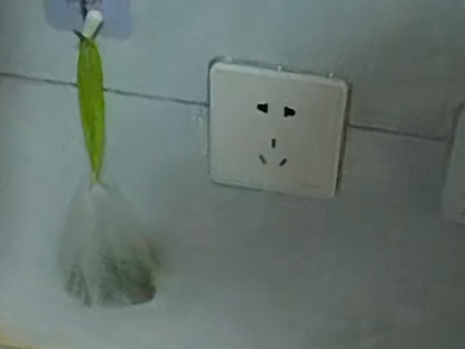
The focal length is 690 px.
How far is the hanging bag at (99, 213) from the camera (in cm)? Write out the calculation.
Edge pixels: (95, 41), (94, 306)
Actual size ≈ 18.9 cm
Size in the image = √((95 − 94)² + (306 − 41)²) = 265 px
Distance from the camera = focal length × actual size ÷ size in the image = 690 × 18.9 ÷ 265 = 49.2 cm
